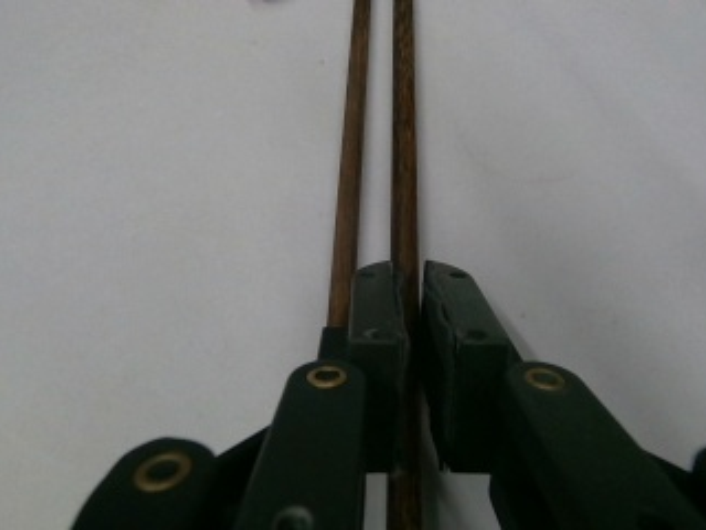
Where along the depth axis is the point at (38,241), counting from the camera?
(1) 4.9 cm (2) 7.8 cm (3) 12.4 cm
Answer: (3)
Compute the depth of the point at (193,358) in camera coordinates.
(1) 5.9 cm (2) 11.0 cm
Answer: (2)
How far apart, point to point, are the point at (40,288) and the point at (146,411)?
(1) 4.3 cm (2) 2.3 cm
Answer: (1)
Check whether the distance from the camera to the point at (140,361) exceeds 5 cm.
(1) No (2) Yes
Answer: (2)
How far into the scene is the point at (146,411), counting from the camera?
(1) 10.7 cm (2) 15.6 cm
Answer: (1)
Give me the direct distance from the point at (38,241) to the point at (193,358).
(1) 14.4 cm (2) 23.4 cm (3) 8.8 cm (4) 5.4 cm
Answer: (4)
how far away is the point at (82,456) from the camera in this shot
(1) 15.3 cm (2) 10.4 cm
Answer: (2)
